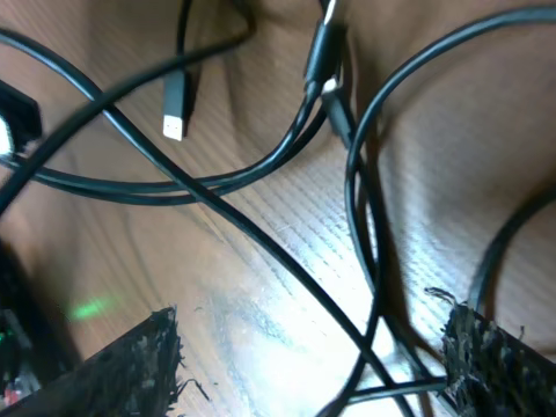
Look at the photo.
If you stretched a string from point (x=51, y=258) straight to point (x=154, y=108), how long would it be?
0.190 meters
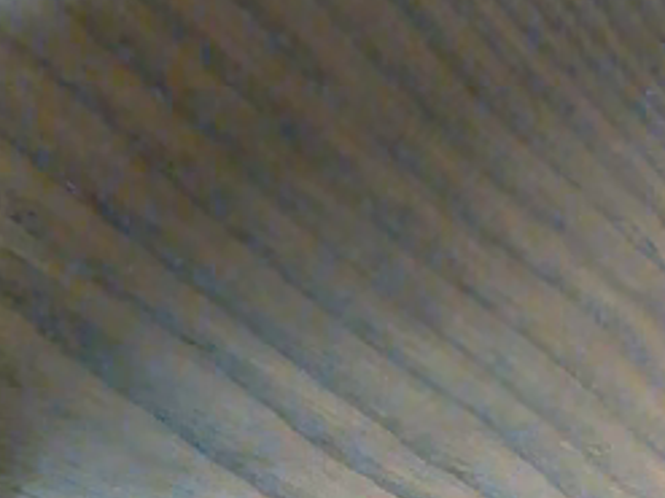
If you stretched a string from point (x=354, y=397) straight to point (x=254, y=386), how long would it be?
0.014 meters
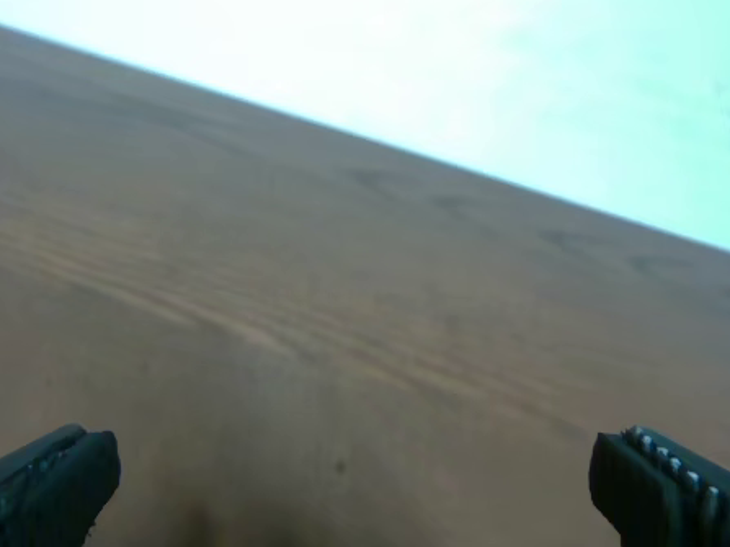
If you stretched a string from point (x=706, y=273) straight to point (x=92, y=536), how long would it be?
0.592 meters
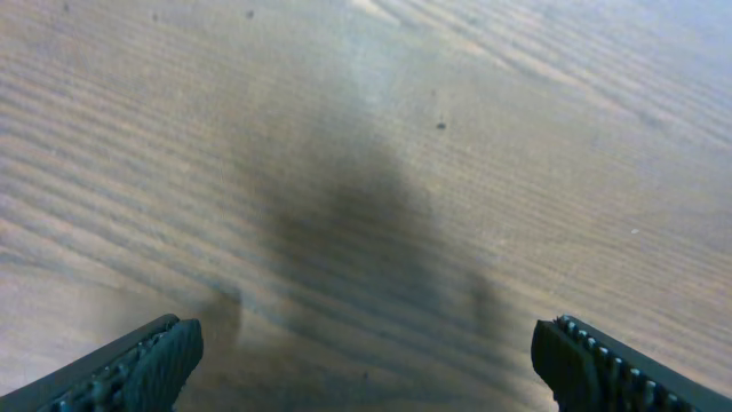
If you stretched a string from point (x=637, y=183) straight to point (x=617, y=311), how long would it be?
0.082 meters
